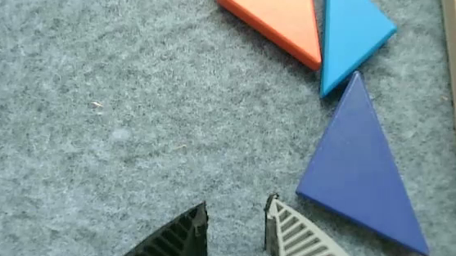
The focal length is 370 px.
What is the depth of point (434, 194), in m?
0.13
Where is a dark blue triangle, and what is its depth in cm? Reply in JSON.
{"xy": [351, 177], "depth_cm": 12.4}
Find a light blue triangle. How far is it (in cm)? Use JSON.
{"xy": [356, 29], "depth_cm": 12.9}
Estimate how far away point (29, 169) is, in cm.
15.0
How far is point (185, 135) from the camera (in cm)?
14.3
